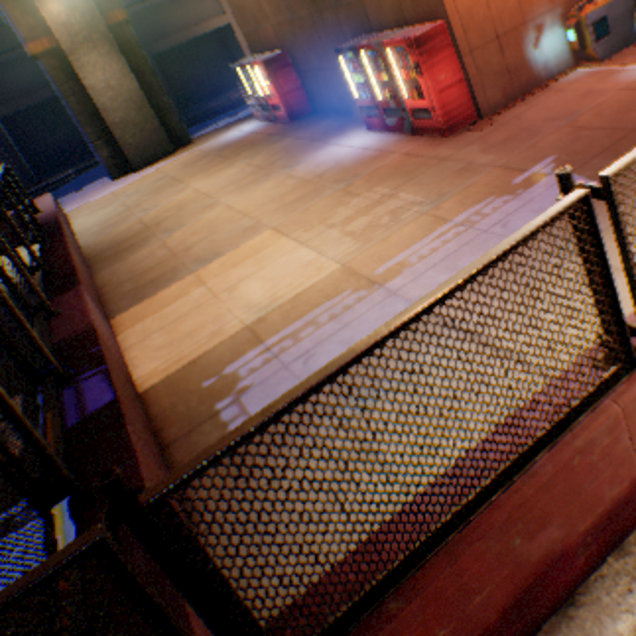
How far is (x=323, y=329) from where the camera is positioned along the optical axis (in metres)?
7.61

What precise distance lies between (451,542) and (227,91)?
3616cm

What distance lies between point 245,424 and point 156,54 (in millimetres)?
33446

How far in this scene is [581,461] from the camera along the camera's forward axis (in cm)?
341

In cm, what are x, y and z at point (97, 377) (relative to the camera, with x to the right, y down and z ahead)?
(-210, 51, 683)

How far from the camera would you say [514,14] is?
11.3m

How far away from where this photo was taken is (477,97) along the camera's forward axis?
454 inches

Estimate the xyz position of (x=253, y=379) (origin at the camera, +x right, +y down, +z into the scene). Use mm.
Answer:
(-658, 619, 7415)

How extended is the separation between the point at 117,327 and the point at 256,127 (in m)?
12.4

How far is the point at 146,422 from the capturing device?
711cm

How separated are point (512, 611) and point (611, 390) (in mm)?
1277

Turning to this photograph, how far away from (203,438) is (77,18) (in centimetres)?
1836

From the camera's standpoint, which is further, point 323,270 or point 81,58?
point 81,58

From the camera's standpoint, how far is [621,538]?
12.3 feet

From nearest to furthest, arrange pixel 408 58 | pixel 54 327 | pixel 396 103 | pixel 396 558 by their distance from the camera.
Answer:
pixel 396 558 → pixel 54 327 → pixel 408 58 → pixel 396 103

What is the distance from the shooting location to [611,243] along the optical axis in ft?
20.8

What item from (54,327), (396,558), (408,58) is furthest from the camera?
(408,58)

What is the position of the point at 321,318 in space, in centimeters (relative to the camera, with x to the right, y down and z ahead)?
(10, -5, 788)

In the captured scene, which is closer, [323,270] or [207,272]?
[323,270]

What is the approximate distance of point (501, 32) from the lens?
1129 centimetres

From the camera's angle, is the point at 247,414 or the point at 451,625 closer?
the point at 451,625

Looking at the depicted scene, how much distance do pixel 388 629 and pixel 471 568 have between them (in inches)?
19.1

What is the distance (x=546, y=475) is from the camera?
3.32 m
